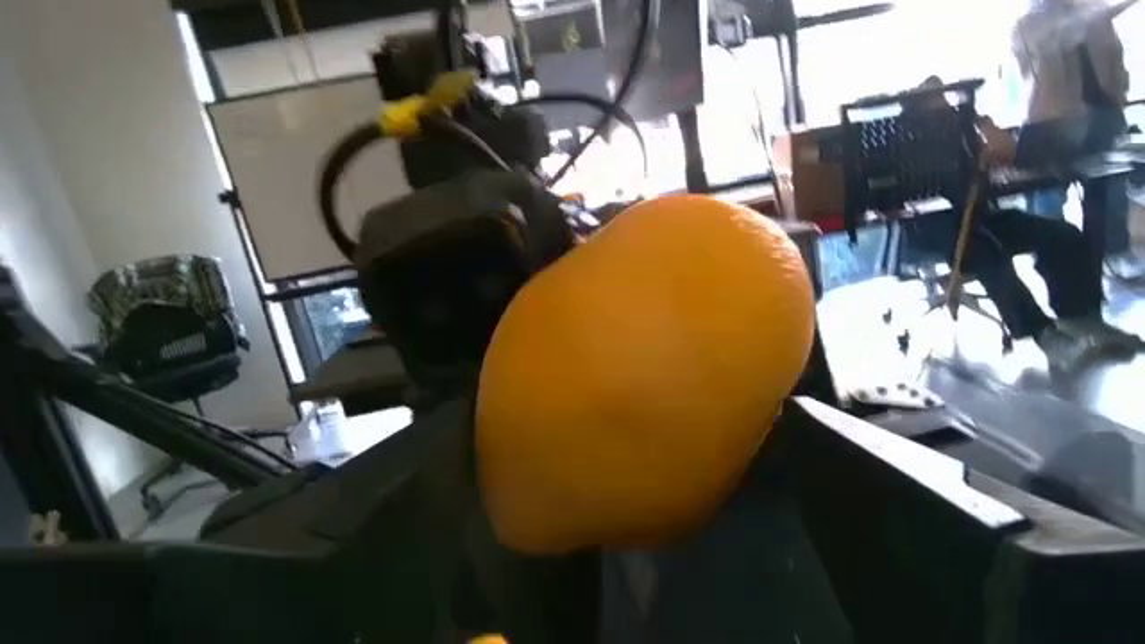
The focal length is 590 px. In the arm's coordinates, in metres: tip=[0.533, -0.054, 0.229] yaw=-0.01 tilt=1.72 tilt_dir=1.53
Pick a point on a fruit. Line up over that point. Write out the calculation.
Fruit: pixel (646, 374)
Going straight down, the gripper lands at: (640, 424)
Gap right in the picture ≈ 0.002 m
Gap up in the picture ≈ -0.011 m (as if seen from straight overhead; perspective puts the point's pixel above the landing spot)
Picture right, in the arm's axes = (cos(yaw), sin(yaw)) = (cos(-0.01), sin(-0.01)) = (1.000, -0.010)
Picture up, in the arm's axes = (-sin(yaw), cos(yaw)) = (0.010, 1.000)
Move = gap right × picture right + gap up × picture up = 0.002 × (1.000, -0.010) + (-0.011) × (0.010, 1.000) = (0.002, -0.011) m
Goal = tip + move = (0.533, -0.054) + (0.002, -0.011) = (0.535, -0.065) m
Length of the move = √(0.002² + (-0.011)²) = 0.011 m
Lined up before moving (within 0.02 m)? 0.011 < 0.02, so yes
